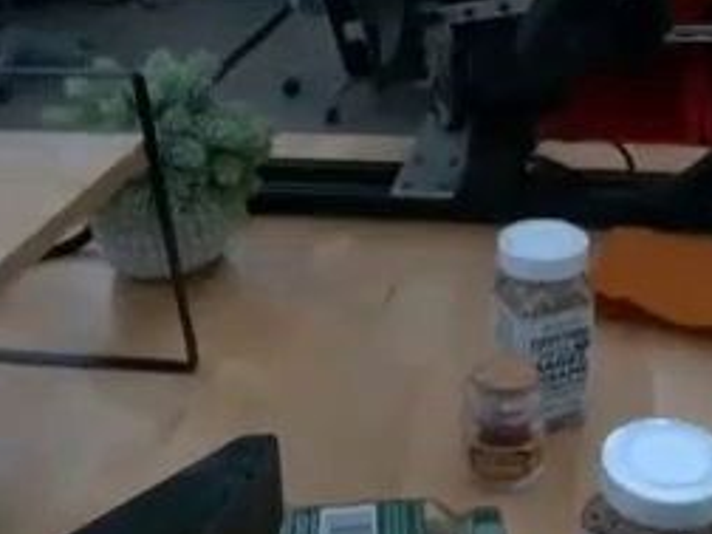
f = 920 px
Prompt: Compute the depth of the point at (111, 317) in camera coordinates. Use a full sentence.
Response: The distance between the lens and the point at (111, 317) is 62.0 cm.

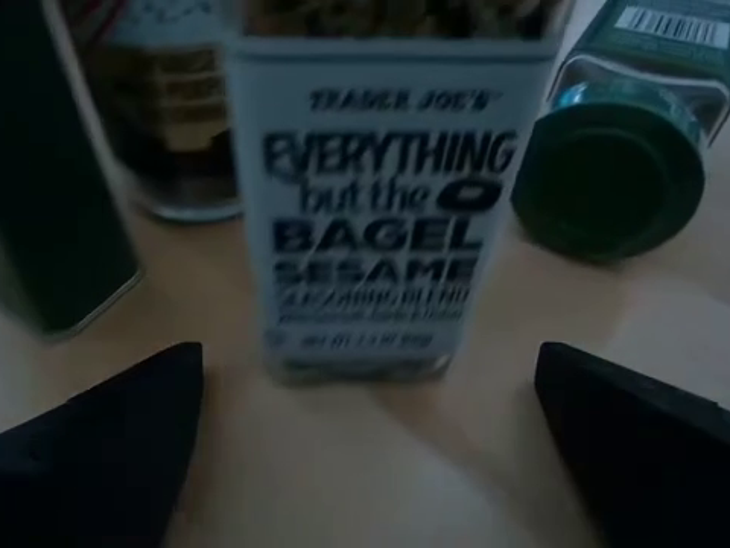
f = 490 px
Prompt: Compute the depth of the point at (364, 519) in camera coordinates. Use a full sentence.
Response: The distance between the lens and the point at (364, 519) is 9.0 cm.

